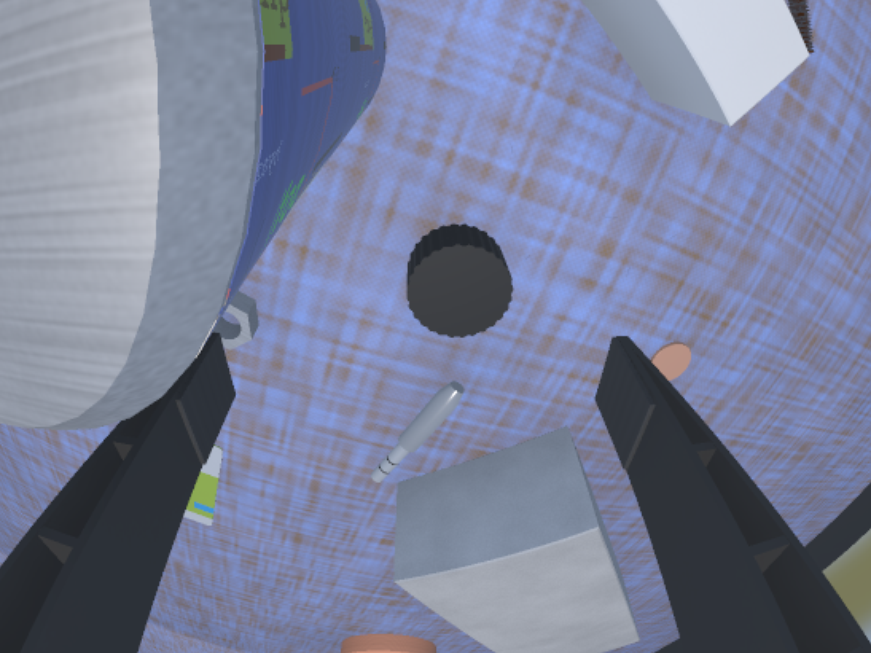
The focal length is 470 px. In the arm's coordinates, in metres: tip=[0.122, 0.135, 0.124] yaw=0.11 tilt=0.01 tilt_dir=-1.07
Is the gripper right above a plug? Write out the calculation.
Plug: at (421, 427)
Spot straight below the gripper: (416, 223)
Error right in the picture ≈ 0.002 m
Error up in the picture ≈ -0.084 m
Picture right, in the arm's axes = (cos(yaw), sin(yaw)) = (cos(0.11), sin(0.11)) = (0.994, 0.110)
Picture up, in the arm's axes = (-sin(yaw), cos(yaw)) = (-0.110, 0.994)
Move = error right * picture right + error up * picture up = 0.002 * (0.994, 0.110) + (-0.084) * (-0.110, 0.994) = (0.011, -0.083) m
Target = tip + move = (0.122, 0.135) + (0.011, -0.083) = (0.133, 0.052) m
Length of the move = sqrt(0.011^2 + (-0.083)^2) = 0.084 m
Lined up (within 0.02 m)? 0.084 >= 0.02, so no
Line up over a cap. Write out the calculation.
Cap: at (457, 281)
Spot straight below the gripper: (416, 223)
Error right in the picture ≈ 0.013 m
Error up in the picture ≈ -0.011 m
Picture right, in the arm's axes = (cos(yaw), sin(yaw)) = (cos(0.11), sin(0.11)) = (0.994, 0.110)
Picture up, in the arm's axes = (-sin(yaw), cos(yaw)) = (-0.110, 0.994)
Move = error right * picture right + error up * picture up = 0.013 * (0.994, 0.110) + (-0.011) * (-0.110, 0.994) = (0.014, -0.010) m
Target = tip + move = (0.122, 0.135) + (0.014, -0.010) = (0.136, 0.125) m
Length of the move = sqrt(0.014^2 + (-0.010)^2) = 0.017 m
Lined up already (within 0.02 m)? 0.017 < 0.02, so yes
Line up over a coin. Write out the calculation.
Coin: at (672, 359)
Spot straight below the gripper: (416, 223)
Error right in the picture ≈ 0.109 m
Error up in the picture ≈ -0.057 m
Picture right, in the arm's axes = (cos(yaw), sin(yaw)) = (cos(0.11), sin(0.11)) = (0.994, 0.110)
Picture up, in the arm's axes = (-sin(yaw), cos(yaw)) = (-0.110, 0.994)
Move = error right * picture right + error up * picture up = 0.109 * (0.994, 0.110) + (-0.057) * (-0.110, 0.994) = (0.115, -0.045) m
Target = tip + move = (0.122, 0.135) + (0.115, -0.045) = (0.237, 0.090) m
Length of the move = sqrt(0.115^2 + (-0.045)^2) = 0.123 m
Lined up already (within 0.02 m)? 0.123 >= 0.02, so no
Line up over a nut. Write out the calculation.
Nut: at (247, 319)
Spot straight below the gripper: (416, 223)
Error right in the picture ≈ -0.060 m
Error up in the picture ≈ -0.032 m
Picture right, in the arm's axes = (cos(yaw), sin(yaw)) = (cos(0.11), sin(0.11)) = (0.994, 0.110)
Picture up, in the arm's axes = (-sin(yaw), cos(yaw)) = (-0.110, 0.994)
Move = error right * picture right + error up * picture up = -0.060 * (0.994, 0.110) + (-0.032) * (-0.110, 0.994) = (-0.056, -0.038) m
Target = tip + move = (0.122, 0.135) + (-0.056, -0.038) = (0.066, 0.097) m
Length of the move = sqrt((-0.056)^2 + (-0.038)^2) = 0.068 m
Lined up already (within 0.02 m)? 0.068 >= 0.02, so no
